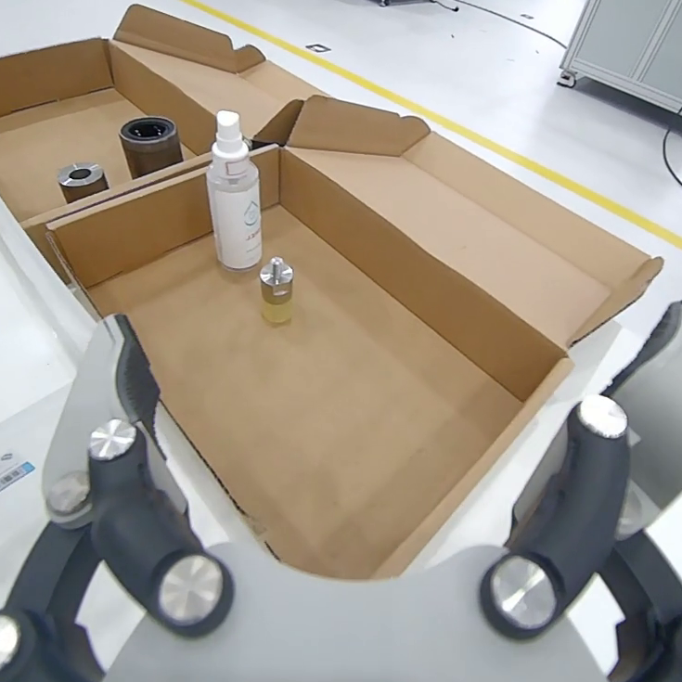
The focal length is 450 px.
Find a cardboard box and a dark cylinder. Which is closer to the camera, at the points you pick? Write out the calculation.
Cardboard box: at (443, 289), depth ≈ 36.5 cm
Dark cylinder: at (151, 146), depth ≈ 40.6 cm
Compare the depths: 36.5 < 40.6
Closer to the camera: cardboard box
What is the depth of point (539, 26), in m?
3.775
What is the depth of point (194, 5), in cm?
273.6
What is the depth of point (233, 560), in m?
0.061
